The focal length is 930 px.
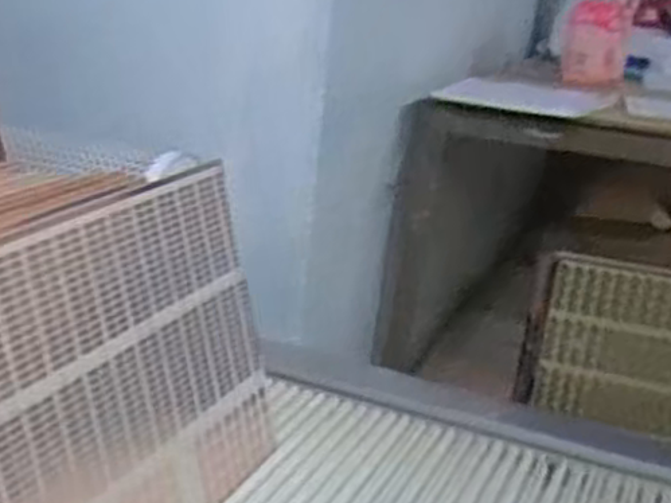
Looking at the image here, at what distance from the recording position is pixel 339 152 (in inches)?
49.88

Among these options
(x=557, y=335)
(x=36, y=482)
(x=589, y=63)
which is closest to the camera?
(x=36, y=482)

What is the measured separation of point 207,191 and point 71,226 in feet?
0.628

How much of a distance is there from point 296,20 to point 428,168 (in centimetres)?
47.8

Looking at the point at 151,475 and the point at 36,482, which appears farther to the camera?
the point at 151,475

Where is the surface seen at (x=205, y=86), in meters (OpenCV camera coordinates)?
(-0.177, -0.219, 1.256)

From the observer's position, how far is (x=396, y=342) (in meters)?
1.716

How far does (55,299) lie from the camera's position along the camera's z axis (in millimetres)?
624

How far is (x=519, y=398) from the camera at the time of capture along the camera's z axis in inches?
67.04

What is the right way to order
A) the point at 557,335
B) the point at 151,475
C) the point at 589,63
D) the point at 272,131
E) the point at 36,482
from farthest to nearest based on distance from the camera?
1. the point at 589,63
2. the point at 557,335
3. the point at 272,131
4. the point at 151,475
5. the point at 36,482

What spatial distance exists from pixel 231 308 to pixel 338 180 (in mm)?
484

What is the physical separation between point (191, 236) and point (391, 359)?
969 millimetres

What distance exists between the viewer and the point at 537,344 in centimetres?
166.8

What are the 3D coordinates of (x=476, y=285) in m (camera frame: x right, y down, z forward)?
(0.350, 0.092, 2.440)

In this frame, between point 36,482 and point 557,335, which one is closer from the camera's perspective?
point 36,482

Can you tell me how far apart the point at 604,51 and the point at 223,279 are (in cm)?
123.8

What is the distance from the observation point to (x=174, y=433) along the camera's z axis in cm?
74.8

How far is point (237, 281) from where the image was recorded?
86.0 cm

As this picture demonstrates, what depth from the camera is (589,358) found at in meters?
1.609

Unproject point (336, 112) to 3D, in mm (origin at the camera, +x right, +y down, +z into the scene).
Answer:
(-2, -177, 1230)

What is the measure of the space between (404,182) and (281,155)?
40.4 centimetres

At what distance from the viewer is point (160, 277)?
74.9 cm

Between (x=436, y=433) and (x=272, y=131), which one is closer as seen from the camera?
(x=436, y=433)
